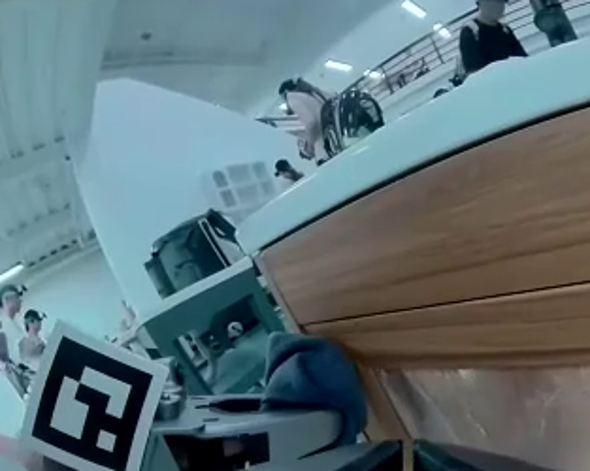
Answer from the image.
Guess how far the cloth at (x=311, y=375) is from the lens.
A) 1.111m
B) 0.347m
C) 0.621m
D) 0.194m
D
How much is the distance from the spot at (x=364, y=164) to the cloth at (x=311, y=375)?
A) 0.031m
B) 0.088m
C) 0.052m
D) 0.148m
D
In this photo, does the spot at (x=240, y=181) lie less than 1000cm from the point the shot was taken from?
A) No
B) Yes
B
